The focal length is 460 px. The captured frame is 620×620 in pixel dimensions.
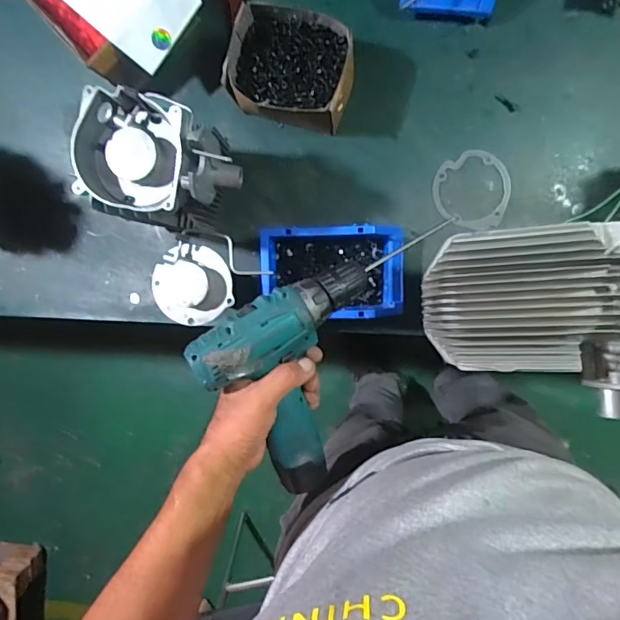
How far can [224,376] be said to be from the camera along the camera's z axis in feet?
1.340

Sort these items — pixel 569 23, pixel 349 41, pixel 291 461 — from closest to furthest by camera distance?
pixel 291 461 < pixel 349 41 < pixel 569 23

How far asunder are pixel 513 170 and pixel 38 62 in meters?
0.693

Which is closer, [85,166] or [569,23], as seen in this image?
[85,166]

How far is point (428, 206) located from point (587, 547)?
1.500 feet

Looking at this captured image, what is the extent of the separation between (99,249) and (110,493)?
1.211 meters

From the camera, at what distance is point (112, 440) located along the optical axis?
1.542 m

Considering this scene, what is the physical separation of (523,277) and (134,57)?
508 millimetres

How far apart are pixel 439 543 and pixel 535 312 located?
0.242 m

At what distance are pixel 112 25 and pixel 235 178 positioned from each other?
24.3 centimetres

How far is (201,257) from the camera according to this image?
21.87 inches

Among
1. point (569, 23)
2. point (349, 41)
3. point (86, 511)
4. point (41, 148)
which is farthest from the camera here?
point (86, 511)

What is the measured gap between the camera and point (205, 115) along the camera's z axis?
637mm

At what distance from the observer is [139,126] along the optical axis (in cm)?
47.7

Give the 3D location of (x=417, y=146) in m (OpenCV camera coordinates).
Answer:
(0.144, -0.220, 0.624)

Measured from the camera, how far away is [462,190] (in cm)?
62.2

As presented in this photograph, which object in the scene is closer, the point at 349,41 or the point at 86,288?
the point at 349,41

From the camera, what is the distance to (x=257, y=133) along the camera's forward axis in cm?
63.6

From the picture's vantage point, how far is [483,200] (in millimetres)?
620

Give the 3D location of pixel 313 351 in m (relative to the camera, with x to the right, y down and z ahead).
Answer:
(0.003, 0.041, 0.460)

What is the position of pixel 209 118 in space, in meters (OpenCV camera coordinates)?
(-0.137, -0.262, 0.636)

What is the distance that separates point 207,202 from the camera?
48.6cm

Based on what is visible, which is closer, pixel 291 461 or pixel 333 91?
pixel 291 461
